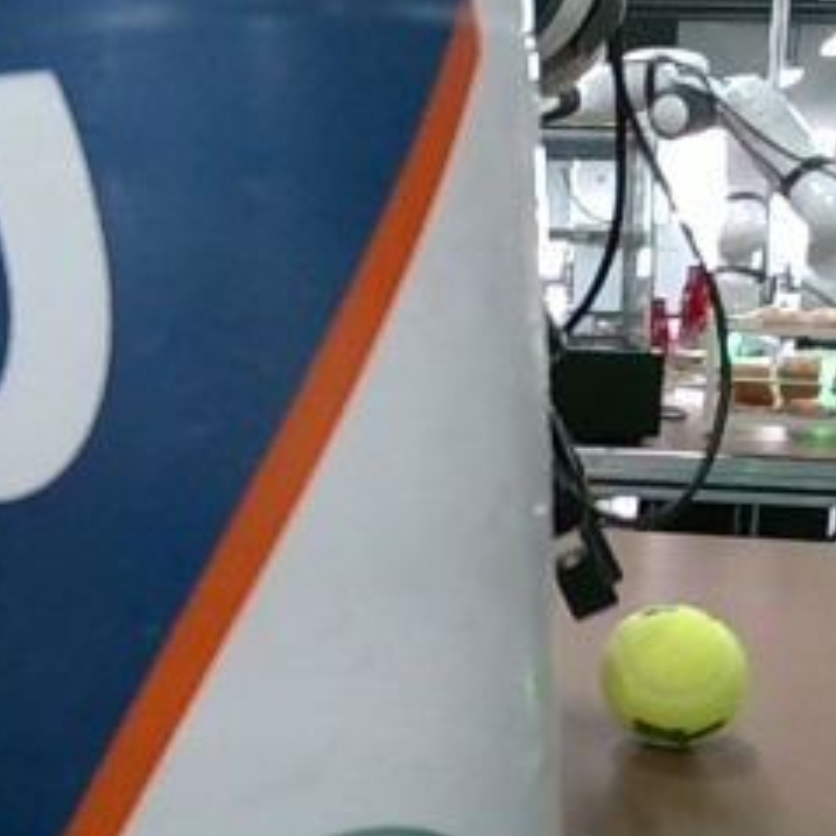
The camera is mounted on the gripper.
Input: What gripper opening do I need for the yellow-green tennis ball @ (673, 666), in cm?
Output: 6.6 cm
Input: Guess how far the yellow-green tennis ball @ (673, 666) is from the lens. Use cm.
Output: 62.7 cm
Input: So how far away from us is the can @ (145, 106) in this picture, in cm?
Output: 9.2 cm
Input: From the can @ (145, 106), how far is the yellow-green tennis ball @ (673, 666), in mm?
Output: 573 mm
